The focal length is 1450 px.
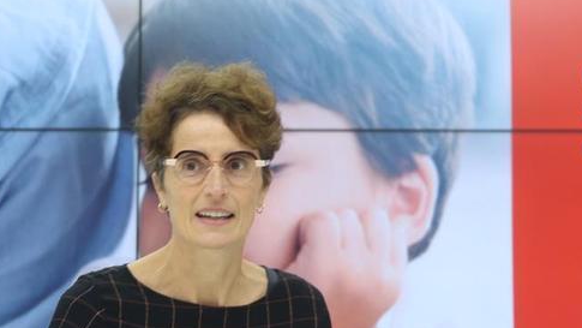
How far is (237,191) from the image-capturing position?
2.30 meters

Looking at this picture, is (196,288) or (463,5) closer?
(196,288)

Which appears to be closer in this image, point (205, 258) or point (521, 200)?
point (205, 258)

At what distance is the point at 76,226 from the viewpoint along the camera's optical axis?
411 centimetres

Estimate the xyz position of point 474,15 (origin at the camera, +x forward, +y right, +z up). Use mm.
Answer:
(4112, 525, 427)

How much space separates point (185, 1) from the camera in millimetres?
4122

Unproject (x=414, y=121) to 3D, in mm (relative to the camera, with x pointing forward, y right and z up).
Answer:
(4106, 351, 119)

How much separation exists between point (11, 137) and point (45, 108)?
122 millimetres

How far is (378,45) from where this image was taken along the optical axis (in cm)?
412

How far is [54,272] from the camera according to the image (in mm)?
4103

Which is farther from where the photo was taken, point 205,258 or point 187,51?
point 187,51

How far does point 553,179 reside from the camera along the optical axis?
13.4 ft

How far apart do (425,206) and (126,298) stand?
6.14 feet

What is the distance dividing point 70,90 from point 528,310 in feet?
4.71

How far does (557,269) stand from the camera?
409 centimetres

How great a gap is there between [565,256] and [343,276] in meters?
0.64

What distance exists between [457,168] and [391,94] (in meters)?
0.28

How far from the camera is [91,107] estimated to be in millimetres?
4133

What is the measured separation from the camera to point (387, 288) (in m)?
4.10

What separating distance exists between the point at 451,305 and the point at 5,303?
48.6 inches

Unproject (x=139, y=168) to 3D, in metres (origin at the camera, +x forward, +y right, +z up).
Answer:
(4.11, -0.42, -0.01)
